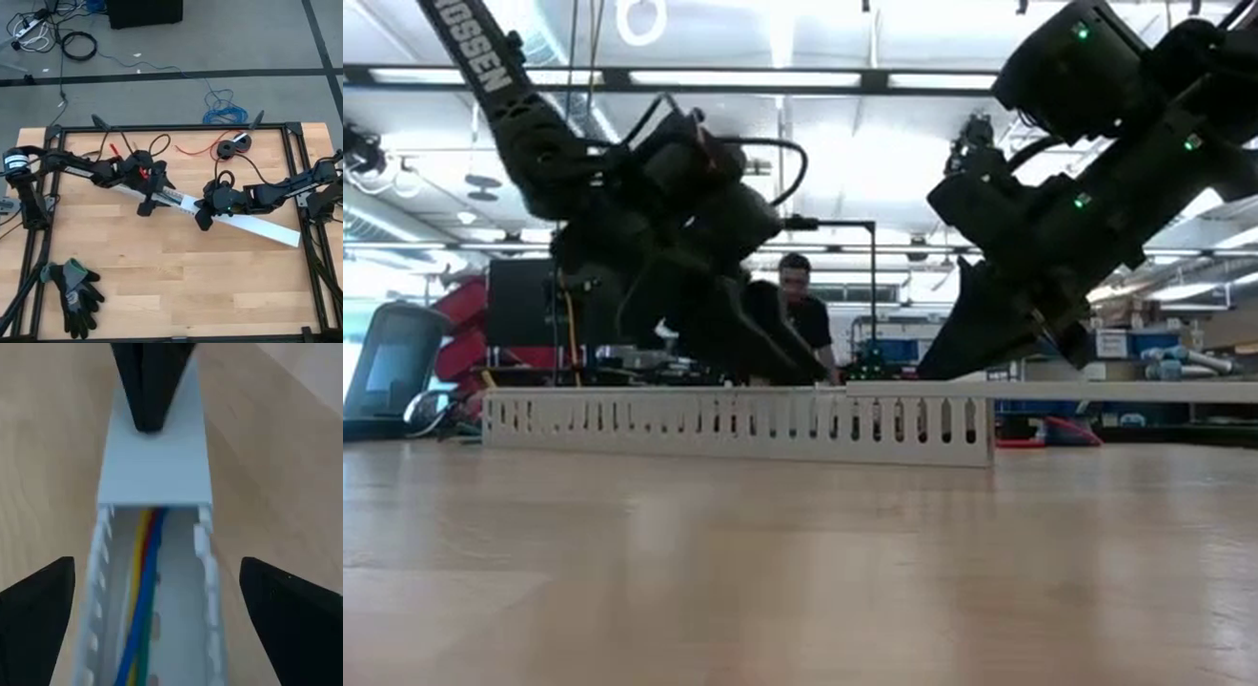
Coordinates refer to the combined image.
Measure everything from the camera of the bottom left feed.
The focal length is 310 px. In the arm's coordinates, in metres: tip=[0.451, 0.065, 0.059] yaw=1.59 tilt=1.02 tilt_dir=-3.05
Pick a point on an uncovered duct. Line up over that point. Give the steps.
Uncovered duct: pixel (156, 567)
Going straight down, the gripper lands at: (169, 622)
Gap right in the picture ≈ -0.004 m
Gap up in the picture ≈ 0.029 m
Picture right, in the arm's axes = (cos(yaw), sin(yaw)) = (cos(1.59), sin(1.59)) = (-0.019, 1.000)
Picture up, in the arm's axes = (-sin(yaw), cos(yaw)) = (-1.000, -0.019)
Move = gap right × picture right + gap up × picture up = -0.004 × (-0.019, 1.000) + 0.029 × (-1.000, -0.019) = (-0.029, -0.005) m
Target = tip + move = (0.451, 0.065) + (-0.029, -0.005) = (0.422, 0.060) m
Distance to move = √((-0.029)² + (-0.005)²) = 0.029 m
Already lined up (within 0.02 m)? 0.029 ≥ 0.02, so no
